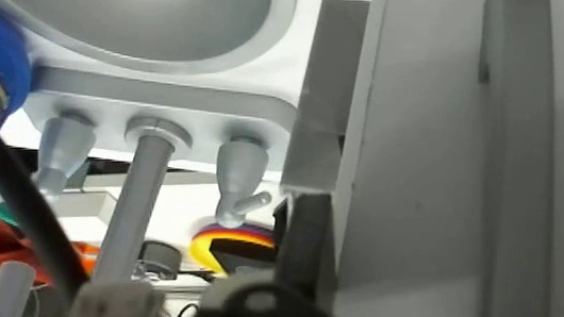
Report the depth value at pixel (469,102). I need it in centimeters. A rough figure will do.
17
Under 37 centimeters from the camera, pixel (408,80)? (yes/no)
yes
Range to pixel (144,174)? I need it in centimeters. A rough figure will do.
44
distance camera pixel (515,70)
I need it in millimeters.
158
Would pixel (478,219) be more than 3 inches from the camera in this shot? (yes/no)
yes
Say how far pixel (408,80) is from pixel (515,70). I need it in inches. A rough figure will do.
1
